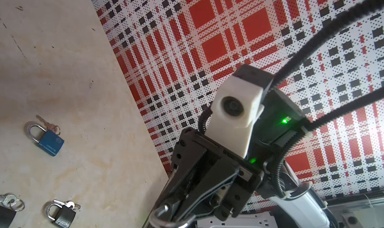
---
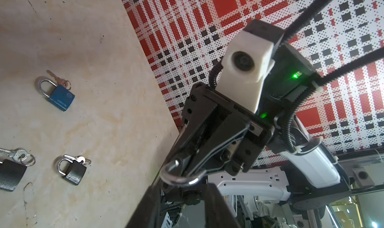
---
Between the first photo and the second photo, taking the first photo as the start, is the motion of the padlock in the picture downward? No.
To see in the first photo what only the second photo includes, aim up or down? Down.
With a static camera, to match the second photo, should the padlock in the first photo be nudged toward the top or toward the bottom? Toward the top.
